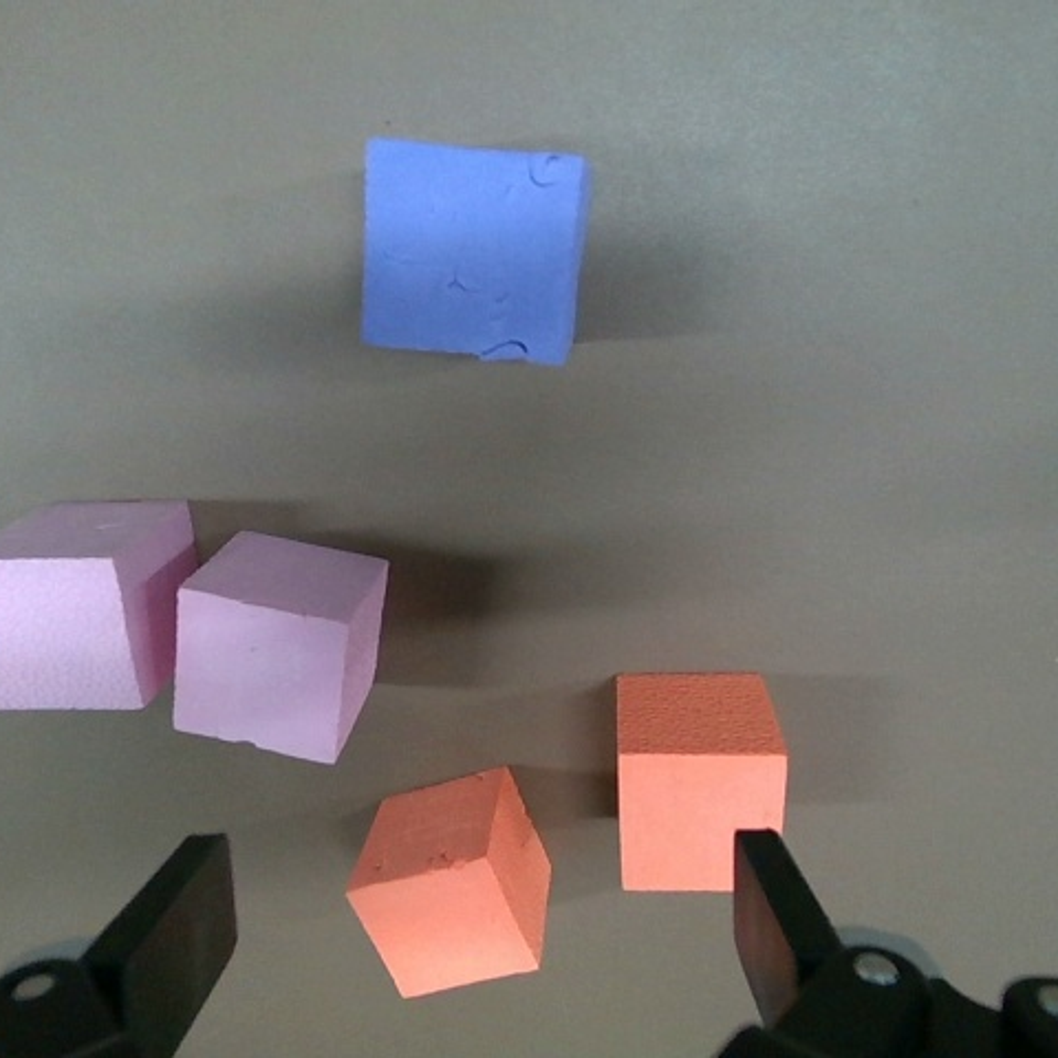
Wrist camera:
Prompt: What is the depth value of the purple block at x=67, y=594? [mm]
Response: 292 millimeters or so.

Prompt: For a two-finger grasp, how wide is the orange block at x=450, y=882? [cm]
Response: Somewhere near 8.7 centimeters.

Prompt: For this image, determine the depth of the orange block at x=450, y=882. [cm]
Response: Around 32.8 centimeters.

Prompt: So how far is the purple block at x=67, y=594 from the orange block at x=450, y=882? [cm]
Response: 17.5 centimeters

